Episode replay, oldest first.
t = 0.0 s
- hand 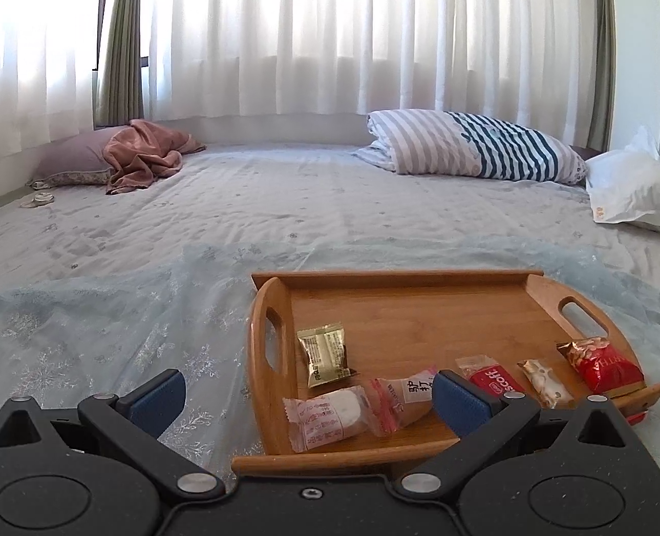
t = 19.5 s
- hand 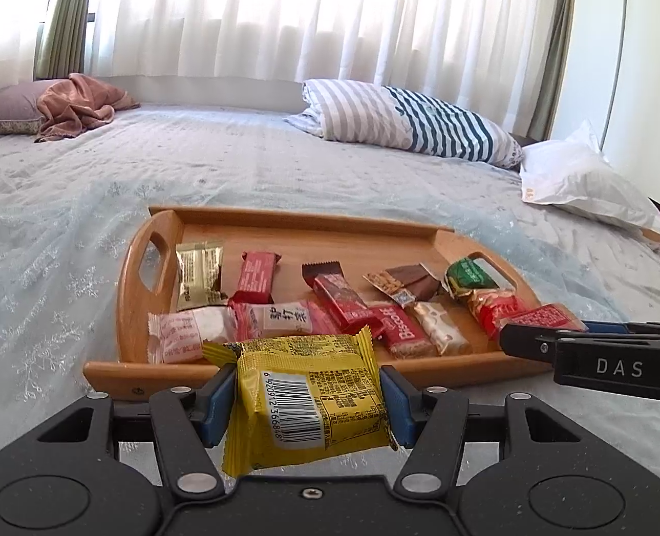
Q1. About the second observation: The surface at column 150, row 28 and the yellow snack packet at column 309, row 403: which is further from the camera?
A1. surface at column 150, row 28

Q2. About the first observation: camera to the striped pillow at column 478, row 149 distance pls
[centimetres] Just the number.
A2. 121.0

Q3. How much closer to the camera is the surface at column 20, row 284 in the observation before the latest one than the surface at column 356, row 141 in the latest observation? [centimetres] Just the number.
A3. 81.5

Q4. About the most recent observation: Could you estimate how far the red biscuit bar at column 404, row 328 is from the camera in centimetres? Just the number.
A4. 28.7

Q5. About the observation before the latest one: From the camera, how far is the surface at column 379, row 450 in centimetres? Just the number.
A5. 21.2

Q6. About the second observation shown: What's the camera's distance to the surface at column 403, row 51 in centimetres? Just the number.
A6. 152.0

